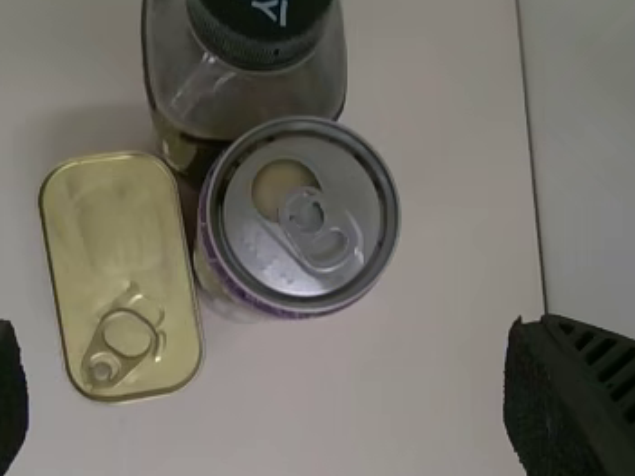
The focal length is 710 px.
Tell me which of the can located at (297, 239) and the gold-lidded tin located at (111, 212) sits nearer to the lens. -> the can
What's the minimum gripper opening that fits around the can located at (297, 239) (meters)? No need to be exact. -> approx. 0.06 meters
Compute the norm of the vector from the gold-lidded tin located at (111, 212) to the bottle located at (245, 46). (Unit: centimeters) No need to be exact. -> approx. 12 centimeters
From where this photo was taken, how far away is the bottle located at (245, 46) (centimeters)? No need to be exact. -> approx. 19 centimeters
